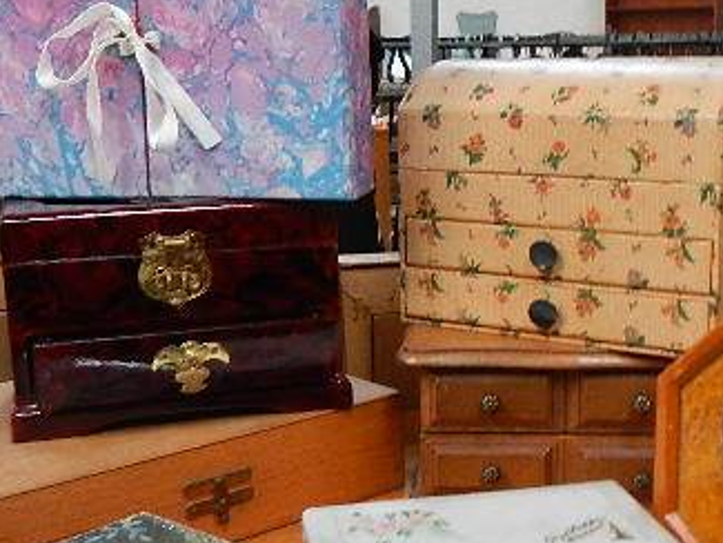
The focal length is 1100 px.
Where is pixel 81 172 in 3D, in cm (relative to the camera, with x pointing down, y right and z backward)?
(-10, -27, -111)

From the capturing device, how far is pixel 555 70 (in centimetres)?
111

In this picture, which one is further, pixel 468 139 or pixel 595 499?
pixel 468 139

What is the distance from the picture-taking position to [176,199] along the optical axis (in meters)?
1.10

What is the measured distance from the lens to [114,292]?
3.49 ft

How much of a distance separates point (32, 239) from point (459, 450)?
45 cm

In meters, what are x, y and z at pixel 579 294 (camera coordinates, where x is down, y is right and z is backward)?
(0.02, 0.22, -1.08)

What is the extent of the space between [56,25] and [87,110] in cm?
9

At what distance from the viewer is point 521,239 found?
3.62 feet

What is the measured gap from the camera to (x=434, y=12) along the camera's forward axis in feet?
4.27

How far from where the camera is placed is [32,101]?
1099 mm

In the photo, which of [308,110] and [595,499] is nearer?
[595,499]

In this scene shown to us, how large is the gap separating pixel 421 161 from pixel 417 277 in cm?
12

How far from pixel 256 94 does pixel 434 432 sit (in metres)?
0.36

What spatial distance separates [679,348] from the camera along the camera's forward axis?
1.02 m

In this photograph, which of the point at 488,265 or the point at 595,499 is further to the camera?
the point at 488,265

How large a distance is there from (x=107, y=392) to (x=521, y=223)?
437mm

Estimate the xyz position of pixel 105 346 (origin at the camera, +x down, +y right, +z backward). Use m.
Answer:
(0.07, -0.24, -1.07)

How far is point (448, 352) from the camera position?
1.06 meters

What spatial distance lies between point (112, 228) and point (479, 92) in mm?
384

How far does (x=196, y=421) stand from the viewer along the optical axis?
1.11 metres
